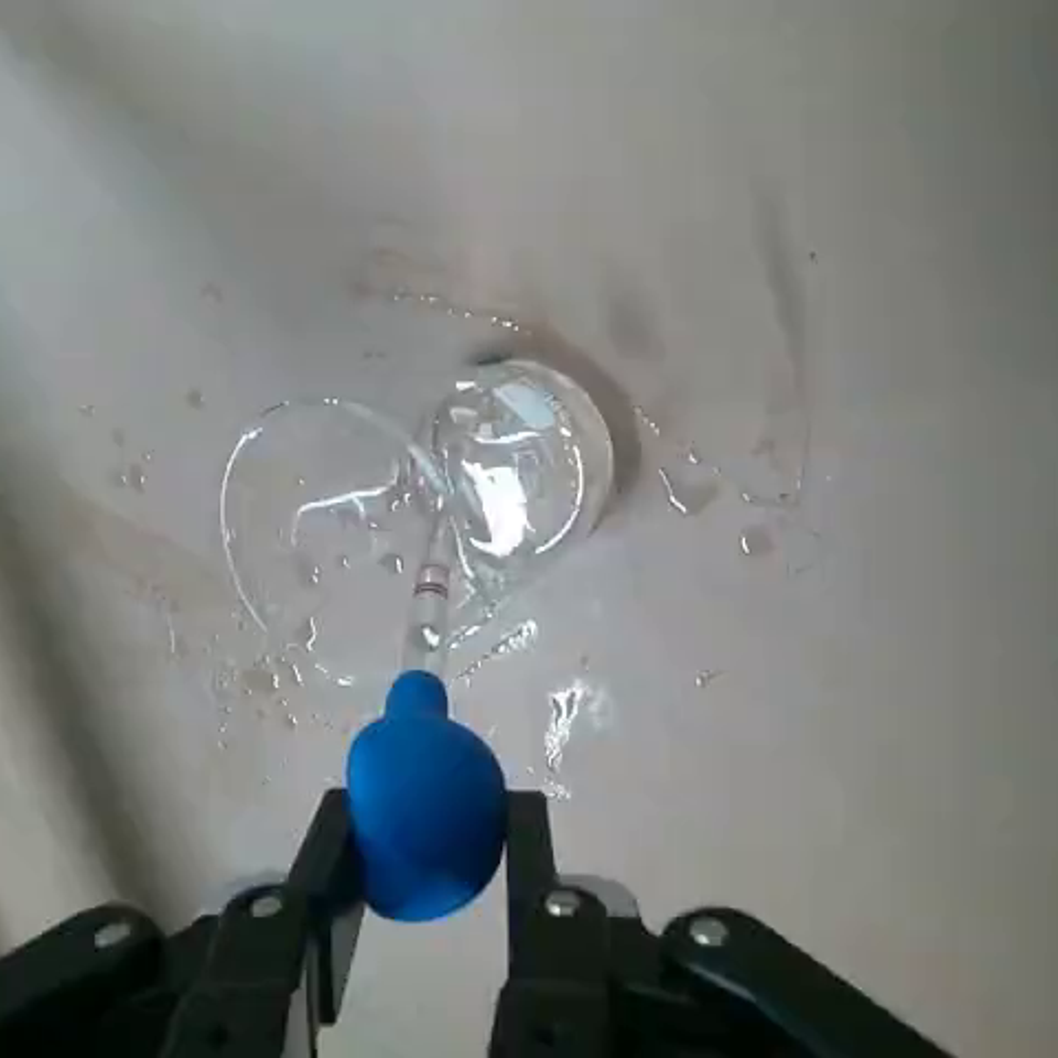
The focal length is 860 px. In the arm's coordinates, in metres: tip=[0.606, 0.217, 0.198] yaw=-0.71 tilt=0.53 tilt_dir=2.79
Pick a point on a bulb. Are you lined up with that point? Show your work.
Bulb: pixel (426, 805)
Spot straight below the gripper: (719, 540)
Error right in the picture ≈ 0.008 m (measured in the arm's xy plane; from this camera angle, the point appears left of the landing spot)
Error up in the picture ≈ 0.017 m (measured in the arm's xy plane; from this camera angle, the point appears below the landing spot)
Picture right, in the arm's axes = (cos(yaw), sin(yaw)) = (cos(-0.71), sin(-0.71)) = (0.758, -0.652)
Picture up, in the arm's axes = (-sin(yaw), cos(yaw)) = (0.652, 0.758)
Move = error right × picture right + error up × picture up = 0.008 × (0.758, -0.652) + 0.017 × (0.652, 0.758) = (0.017, 0.008) m
New position = tip + move = (0.606, 0.217) + (0.017, 0.008) = (0.623, 0.225) m
Distance to move = √(0.017² + 0.008²) = 0.019 m
Lined up (within 0.02 m)? 0.019 < 0.02, so yes
